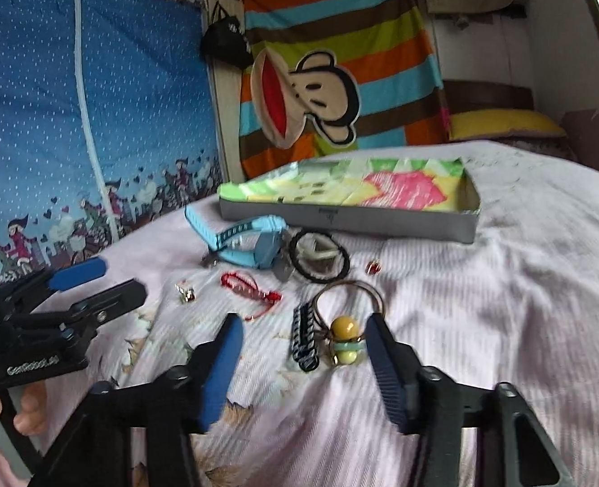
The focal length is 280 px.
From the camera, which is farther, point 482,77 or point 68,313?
point 482,77

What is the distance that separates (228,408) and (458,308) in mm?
172

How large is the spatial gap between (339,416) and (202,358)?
0.269ft

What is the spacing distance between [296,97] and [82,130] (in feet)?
3.956

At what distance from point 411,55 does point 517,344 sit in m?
1.777

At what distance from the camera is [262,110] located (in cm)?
154.2

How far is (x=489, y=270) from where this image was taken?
0.195m

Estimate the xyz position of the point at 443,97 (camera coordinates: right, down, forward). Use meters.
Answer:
(0.799, -0.820, 1.234)

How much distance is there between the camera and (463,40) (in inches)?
47.75

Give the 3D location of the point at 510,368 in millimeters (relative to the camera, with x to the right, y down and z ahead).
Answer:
(133, 78, 123)

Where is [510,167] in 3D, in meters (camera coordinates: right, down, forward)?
(0.402, -0.148, 0.399)

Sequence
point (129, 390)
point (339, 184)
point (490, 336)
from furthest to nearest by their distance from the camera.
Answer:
point (339, 184) → point (490, 336) → point (129, 390)

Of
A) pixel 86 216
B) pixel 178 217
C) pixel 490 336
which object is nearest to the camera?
pixel 490 336

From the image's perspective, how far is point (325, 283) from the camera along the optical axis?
0.759ft

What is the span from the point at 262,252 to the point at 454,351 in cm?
20.7

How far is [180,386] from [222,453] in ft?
0.232

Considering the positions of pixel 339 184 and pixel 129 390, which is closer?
pixel 129 390

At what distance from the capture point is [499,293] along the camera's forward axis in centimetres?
17.4

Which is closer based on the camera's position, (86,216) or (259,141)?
(86,216)

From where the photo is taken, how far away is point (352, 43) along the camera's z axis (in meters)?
1.448

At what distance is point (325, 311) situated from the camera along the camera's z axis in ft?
0.631

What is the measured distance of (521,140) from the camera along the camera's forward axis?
933mm

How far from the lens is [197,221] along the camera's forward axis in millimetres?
246
